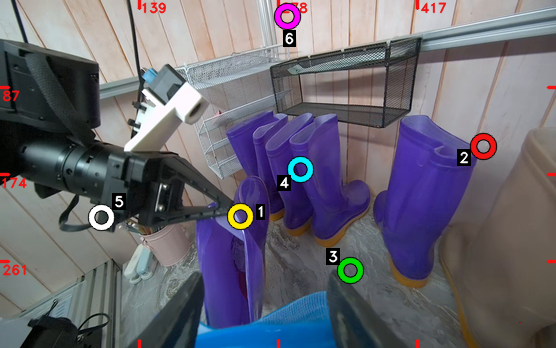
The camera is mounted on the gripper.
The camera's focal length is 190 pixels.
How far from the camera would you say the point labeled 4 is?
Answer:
15.2 inches
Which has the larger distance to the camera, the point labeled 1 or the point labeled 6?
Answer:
The point labeled 6
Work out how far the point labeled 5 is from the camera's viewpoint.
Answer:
6.5 inches
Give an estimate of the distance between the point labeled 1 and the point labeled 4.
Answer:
8.3 inches
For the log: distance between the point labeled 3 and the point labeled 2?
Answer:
14.1 inches
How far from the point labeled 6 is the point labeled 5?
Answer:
28.3 inches
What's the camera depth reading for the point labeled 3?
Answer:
16.8 inches
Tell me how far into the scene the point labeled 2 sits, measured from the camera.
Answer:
15.3 inches
